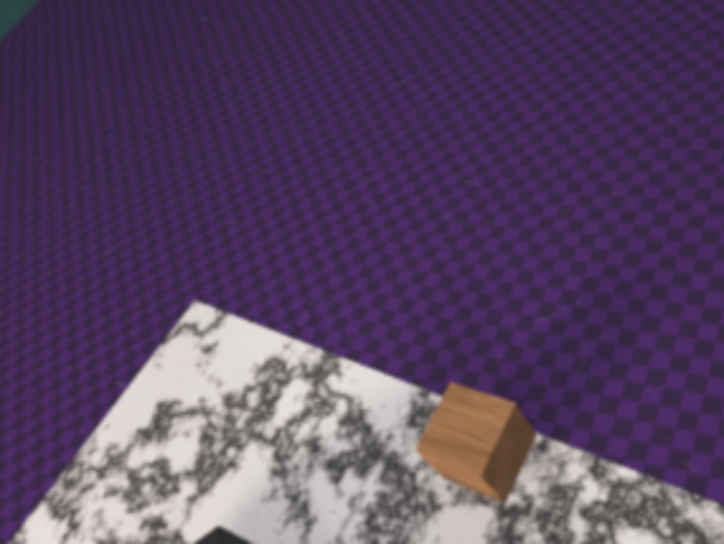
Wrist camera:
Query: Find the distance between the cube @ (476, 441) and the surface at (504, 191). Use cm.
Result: 18.7
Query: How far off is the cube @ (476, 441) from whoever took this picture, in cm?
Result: 34.6
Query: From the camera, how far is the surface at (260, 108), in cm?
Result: 65.5
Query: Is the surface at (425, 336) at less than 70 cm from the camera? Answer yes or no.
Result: yes
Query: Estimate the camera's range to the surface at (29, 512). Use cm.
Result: 50.1
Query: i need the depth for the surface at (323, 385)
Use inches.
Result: 17.9
